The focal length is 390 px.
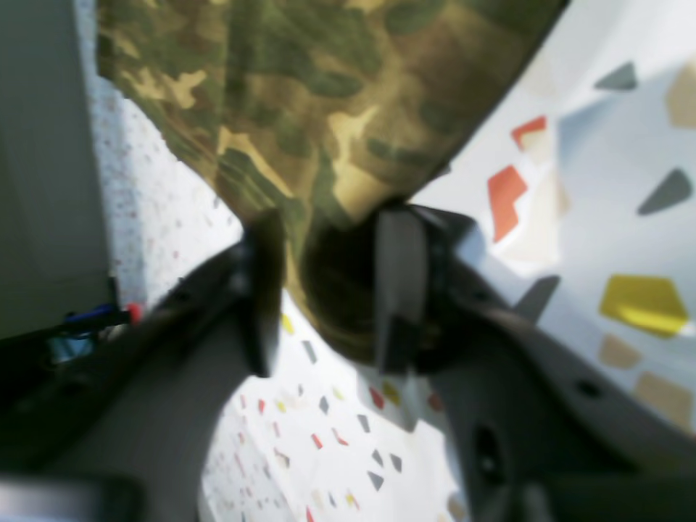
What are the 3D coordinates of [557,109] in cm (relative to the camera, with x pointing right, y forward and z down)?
(5.4, 10.3, -3.9)

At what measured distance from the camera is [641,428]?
0.05 meters

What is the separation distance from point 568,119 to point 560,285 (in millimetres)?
44

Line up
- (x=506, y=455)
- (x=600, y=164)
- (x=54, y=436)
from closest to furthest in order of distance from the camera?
1. (x=54, y=436)
2. (x=506, y=455)
3. (x=600, y=164)

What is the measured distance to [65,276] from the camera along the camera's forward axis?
0.64 metres

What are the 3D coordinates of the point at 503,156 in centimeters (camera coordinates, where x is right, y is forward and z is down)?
(4.5, 11.5, -3.0)

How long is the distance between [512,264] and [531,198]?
2.0 cm

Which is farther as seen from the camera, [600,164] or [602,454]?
[600,164]

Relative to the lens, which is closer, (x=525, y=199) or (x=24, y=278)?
(x=525, y=199)

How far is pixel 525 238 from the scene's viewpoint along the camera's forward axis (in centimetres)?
11.5

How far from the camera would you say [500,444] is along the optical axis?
0.07 meters

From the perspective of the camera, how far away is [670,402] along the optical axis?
9.8 cm

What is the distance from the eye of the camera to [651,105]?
0.292 feet

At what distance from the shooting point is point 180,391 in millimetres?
73

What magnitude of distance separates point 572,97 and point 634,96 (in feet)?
0.04

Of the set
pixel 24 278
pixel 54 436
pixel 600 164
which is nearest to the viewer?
pixel 54 436

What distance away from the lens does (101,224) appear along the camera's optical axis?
644 millimetres

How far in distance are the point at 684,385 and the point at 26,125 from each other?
71.0 centimetres

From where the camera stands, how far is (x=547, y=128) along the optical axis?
4.14 inches

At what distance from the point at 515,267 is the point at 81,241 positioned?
0.71 m

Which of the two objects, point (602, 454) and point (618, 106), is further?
point (618, 106)

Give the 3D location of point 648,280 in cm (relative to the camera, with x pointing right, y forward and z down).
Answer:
(7.3, 9.6, 0.5)
